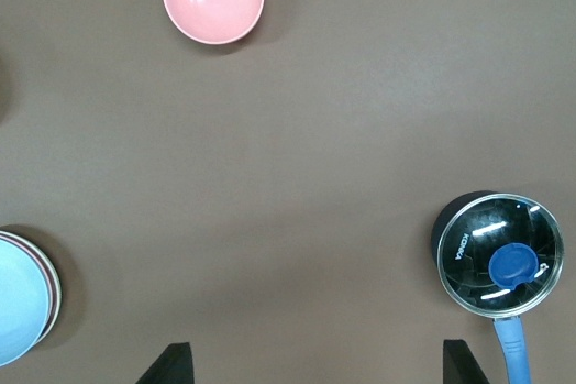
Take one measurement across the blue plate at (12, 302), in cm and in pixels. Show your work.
Physical span ~ 16.0 cm
Edge pixels: (21, 249), (21, 355)
Apparent span = 355 - 249 = 106 px
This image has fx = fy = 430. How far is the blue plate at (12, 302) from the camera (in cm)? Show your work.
Distance = focal length * physical span / apparent span = 430 * 16.0 / 106 = 64.9 cm
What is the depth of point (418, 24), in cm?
62.1
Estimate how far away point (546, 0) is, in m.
0.612
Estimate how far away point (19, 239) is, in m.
0.632
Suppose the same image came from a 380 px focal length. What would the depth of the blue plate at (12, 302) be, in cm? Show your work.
Distance = focal length * physical span / apparent span = 380 * 16.0 / 106 = 57.4 cm
